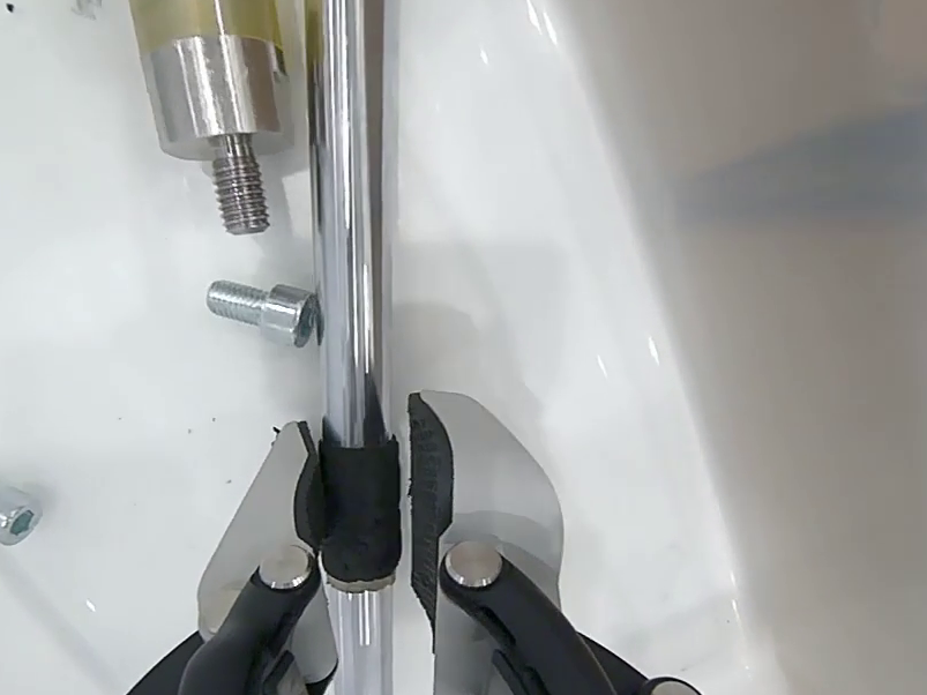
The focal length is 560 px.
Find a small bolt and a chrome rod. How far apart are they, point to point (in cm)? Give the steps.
Small bolt: pixel (266, 306), depth ≈ 11.9 cm
Chrome rod: pixel (349, 176), depth ≈ 10.0 cm
Offset in the image plane ≈ 2.9 cm
Depth offset = 11.9 − 10.0 = 1.9 cm
Total distance = √(offset in the image plane² + depth offset²) = √(2.9² + 1.9²) = 3.5 cm
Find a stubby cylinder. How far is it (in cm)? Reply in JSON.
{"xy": [201, 5], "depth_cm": 8.8}
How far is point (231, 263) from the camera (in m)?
0.121
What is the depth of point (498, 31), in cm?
10.8
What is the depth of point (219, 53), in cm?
9.1
